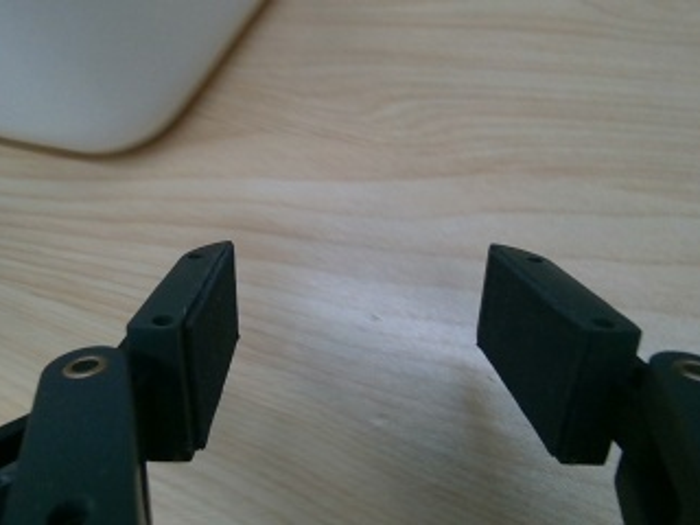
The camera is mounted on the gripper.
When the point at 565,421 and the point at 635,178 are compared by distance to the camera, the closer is the point at 565,421.
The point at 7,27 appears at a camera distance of 13 centimetres.
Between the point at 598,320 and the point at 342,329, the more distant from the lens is the point at 342,329.
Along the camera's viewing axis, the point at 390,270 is 14 centimetres out.
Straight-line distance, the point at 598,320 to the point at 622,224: 8 centimetres.
